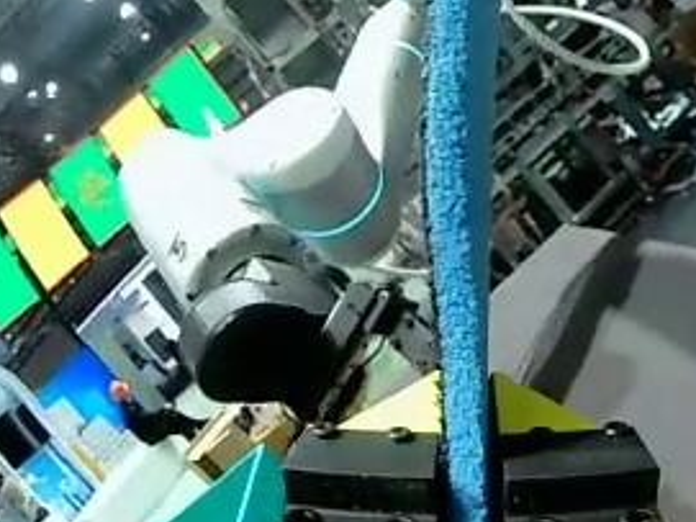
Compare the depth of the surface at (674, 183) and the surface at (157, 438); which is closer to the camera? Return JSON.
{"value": "surface at (674, 183)"}
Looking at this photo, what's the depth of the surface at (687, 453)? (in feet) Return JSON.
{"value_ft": 1.2}
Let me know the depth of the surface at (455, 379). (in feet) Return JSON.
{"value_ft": 0.3}
